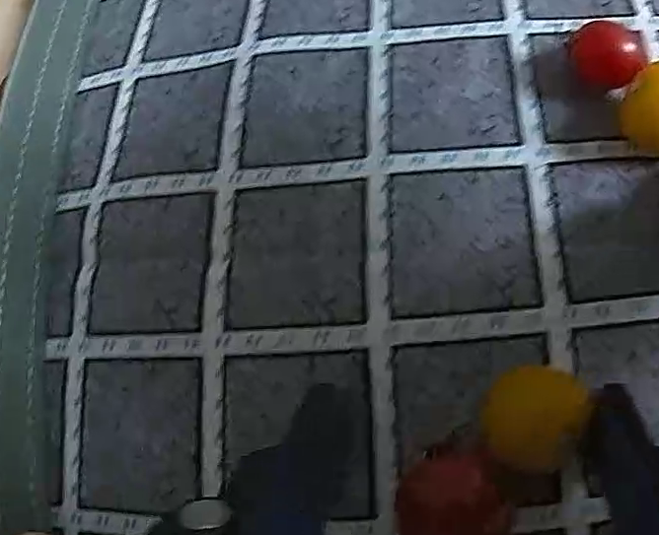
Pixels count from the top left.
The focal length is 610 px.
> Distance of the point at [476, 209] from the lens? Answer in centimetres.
Estimated at 14.1 centimetres.
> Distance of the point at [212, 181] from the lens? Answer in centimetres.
Estimated at 15.8 centimetres.
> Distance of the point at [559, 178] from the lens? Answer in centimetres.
Estimated at 13.9 centimetres.
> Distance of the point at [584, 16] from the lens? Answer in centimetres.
Estimated at 15.5 centimetres.
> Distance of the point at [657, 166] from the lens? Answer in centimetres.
Estimated at 13.4 centimetres.
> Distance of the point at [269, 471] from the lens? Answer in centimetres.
Estimated at 9.4 centimetres.
